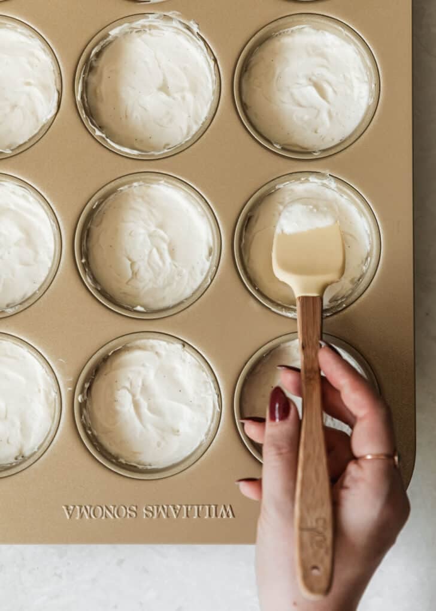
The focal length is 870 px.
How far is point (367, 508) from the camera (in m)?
0.355
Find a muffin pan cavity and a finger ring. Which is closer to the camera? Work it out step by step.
Muffin pan cavity: at (147, 246), depth ≈ 45.0 cm
Finger ring: at (381, 457), depth ≈ 36.1 cm
Depths: 36.1 < 45.0
Closer: finger ring
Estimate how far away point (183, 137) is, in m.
0.451
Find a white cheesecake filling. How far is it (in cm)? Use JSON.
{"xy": [151, 86], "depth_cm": 45.6}
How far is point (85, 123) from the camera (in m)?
0.440
